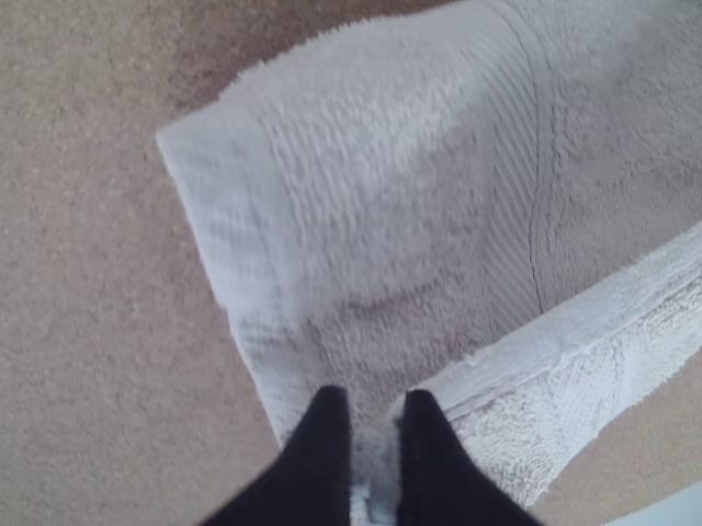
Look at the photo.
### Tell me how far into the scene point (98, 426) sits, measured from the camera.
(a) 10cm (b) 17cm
(b)

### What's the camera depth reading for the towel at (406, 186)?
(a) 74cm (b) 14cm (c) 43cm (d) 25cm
(b)

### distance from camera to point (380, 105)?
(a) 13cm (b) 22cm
(a)

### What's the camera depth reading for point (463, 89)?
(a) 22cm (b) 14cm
(b)

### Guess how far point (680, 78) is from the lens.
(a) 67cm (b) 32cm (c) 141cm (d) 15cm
(d)

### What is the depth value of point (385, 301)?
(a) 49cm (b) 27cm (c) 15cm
(c)

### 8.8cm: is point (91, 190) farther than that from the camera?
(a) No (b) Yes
(b)

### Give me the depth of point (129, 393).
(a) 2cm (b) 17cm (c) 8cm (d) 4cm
(b)

